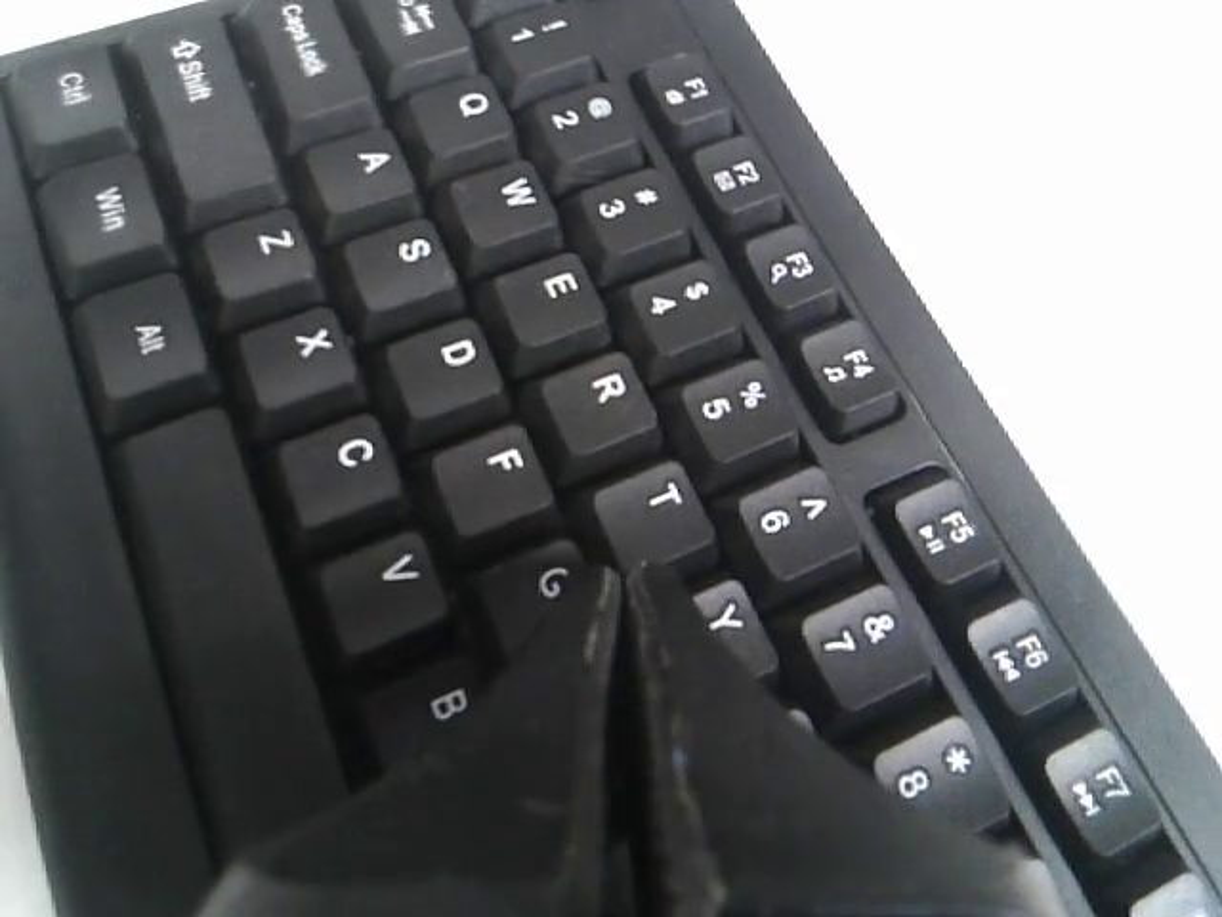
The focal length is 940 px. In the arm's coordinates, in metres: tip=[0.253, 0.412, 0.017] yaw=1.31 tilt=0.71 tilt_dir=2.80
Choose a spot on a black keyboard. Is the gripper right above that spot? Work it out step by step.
Black keyboard: pixel (413, 306)
Where the gripper would land: (617, 688)
Gap right in the picture ~ -0.031 m
Gap up in the picture ~ 0.055 m
Picture right, in the arm's axes = (cos(yaw), sin(yaw)) = (cos(1.31), sin(1.31)) = (0.258, 0.966)
Picture up, in the arm's axes = (-sin(yaw), cos(yaw)) = (-0.966, 0.258)
Move = gap right * picture right + gap up * picture up = -0.031 * (0.258, 0.966) + 0.055 * (-0.966, 0.258) = (-0.061, -0.016) m
New position = tip + move = (0.253, 0.412) + (-0.061, -0.016) = (0.192, 0.396) m
Length of the move = sqrt((-0.061)**2 + (-0.016)**2) = 0.063 m
Lined up (within 0.02 m)? 0.063 >= 0.02, so no
